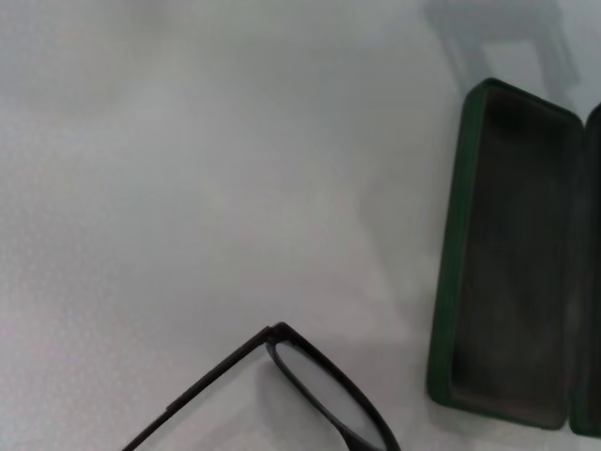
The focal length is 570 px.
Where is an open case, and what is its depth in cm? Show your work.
Position in the image: (512, 255)
Opposite edges: (512, 420), (547, 103)
Size in pixels = sqrt((547 - 512)**2 + (420 - 103)**2) = 319 px
Physical size ~ 16.1 cm
Distance = focal length * physical size / size in pixels = 570 * 16.1 / 319 = 28.8 cm
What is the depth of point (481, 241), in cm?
26.9
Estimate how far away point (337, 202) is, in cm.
25.1
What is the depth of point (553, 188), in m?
0.295
